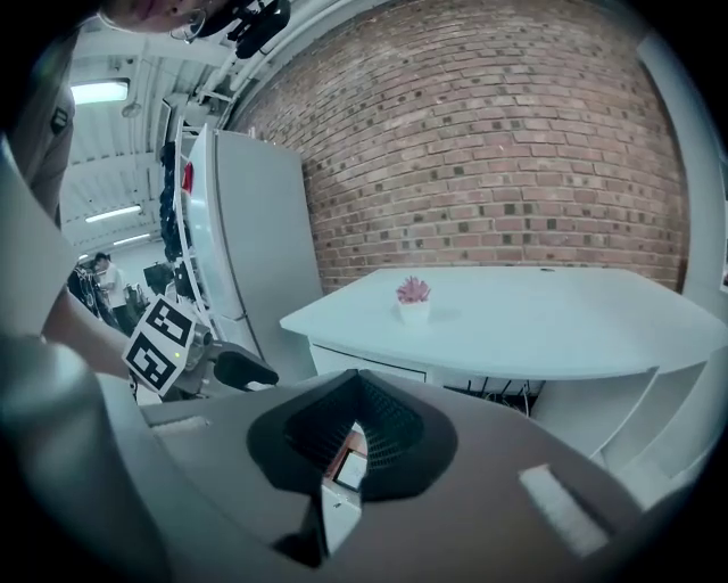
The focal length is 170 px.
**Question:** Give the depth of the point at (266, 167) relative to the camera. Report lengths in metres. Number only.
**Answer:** 0.656

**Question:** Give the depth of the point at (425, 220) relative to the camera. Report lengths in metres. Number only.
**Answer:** 0.692

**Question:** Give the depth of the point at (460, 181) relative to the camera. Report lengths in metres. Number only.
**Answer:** 0.568

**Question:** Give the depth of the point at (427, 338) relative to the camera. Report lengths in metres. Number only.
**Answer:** 0.243

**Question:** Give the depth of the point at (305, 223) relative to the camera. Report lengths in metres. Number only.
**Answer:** 0.918

